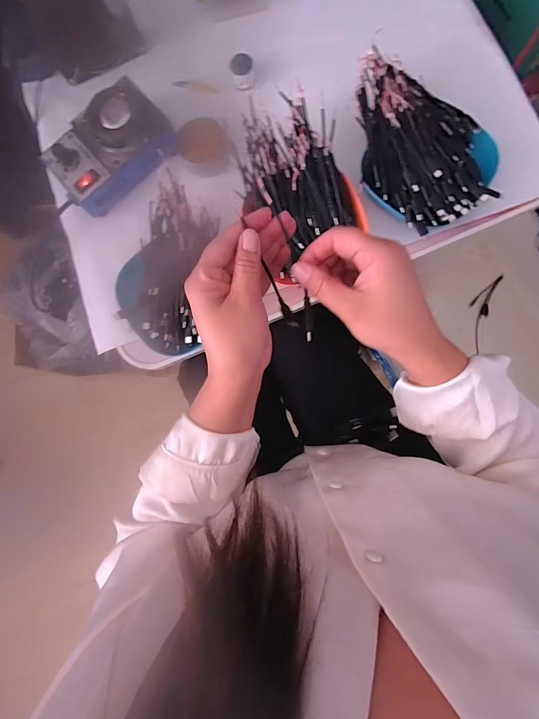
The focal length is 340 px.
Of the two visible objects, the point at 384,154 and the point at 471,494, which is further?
the point at 384,154

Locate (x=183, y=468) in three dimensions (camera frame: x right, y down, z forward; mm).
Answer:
(-74, 94, 297)

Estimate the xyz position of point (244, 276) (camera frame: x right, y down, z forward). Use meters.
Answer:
(-0.019, -0.064, 0.265)

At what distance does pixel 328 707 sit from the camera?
0.505 feet

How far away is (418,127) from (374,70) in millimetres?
81

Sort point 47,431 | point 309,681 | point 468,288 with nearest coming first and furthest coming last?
point 309,681, point 468,288, point 47,431

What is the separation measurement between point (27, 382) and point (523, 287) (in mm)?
1548

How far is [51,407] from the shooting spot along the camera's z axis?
1.310 meters

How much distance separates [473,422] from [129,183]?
462mm

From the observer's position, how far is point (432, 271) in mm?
887

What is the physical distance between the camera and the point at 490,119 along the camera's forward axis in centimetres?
43.8

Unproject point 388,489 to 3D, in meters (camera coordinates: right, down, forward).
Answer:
(0.096, 0.105, 0.277)

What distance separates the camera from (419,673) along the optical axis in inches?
6.54

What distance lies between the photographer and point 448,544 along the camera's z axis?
0.710ft

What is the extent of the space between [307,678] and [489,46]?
2.147ft

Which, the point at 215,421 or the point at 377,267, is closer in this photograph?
the point at 377,267

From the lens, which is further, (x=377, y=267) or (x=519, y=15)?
(x=519, y=15)

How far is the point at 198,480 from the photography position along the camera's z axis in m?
0.300

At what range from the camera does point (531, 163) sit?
16.90 inches

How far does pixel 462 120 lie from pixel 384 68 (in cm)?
10.5

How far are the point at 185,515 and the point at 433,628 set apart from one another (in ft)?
0.657

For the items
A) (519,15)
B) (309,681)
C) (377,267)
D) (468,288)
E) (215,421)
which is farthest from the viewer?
(468,288)

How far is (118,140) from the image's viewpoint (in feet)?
1.352
